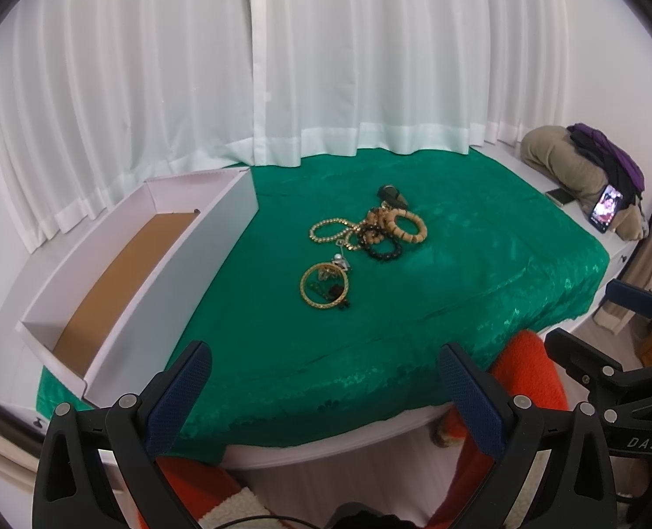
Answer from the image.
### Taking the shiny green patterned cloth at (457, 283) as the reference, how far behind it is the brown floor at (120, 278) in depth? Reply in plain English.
6.1 centimetres farther.

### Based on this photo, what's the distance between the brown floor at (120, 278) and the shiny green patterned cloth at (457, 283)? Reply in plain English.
Approximately 61.5 centimetres.

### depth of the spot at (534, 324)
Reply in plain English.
35.1 centimetres, roughly.

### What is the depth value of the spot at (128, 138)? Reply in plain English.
Close to 58.5 centimetres.

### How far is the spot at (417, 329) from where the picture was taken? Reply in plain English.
About 31.6 centimetres.

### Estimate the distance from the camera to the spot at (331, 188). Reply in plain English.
I'd estimate 61.6 centimetres.

